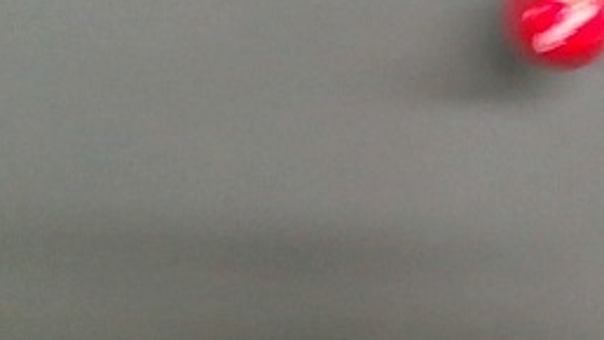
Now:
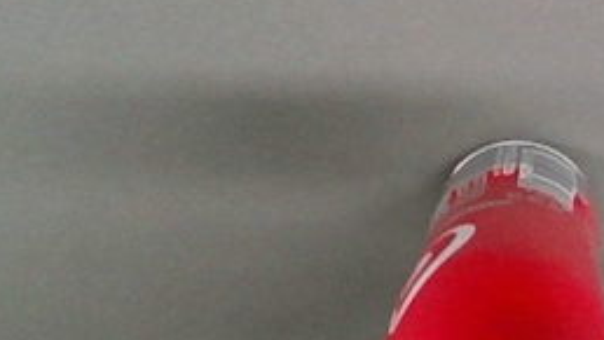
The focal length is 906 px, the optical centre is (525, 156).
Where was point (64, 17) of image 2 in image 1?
out of view
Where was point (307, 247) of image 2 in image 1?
[389, 29]
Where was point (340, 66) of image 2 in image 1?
out of view
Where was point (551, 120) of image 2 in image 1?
out of view
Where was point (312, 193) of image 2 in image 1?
out of view
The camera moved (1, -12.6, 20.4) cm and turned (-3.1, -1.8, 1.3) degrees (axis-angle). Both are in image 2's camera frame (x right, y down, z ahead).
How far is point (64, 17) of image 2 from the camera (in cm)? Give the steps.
Same point in image 1: out of view, so can't triangulate
Depth ≈ 28.0 cm
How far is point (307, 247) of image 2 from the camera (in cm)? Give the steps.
Same point in image 1: (389, 29)
Lens distortion: small
With the camera's turn undone = (389, 29) rotated by (3.1, 1.8, -1.3) degrees = (413, -18)
Shift in y = -18 - 247 = -265 px
Pixels from centre = -18 - 156 = -174 px
Depth = (focal length * move down - pixels from centre * move ahead) / shift = (906 * (-12.6) - (-174) * 20.4) / (-265) = (-11415.6 - (-3549.6)) / (-265) = -7866 / (-265) = 29.7 cm
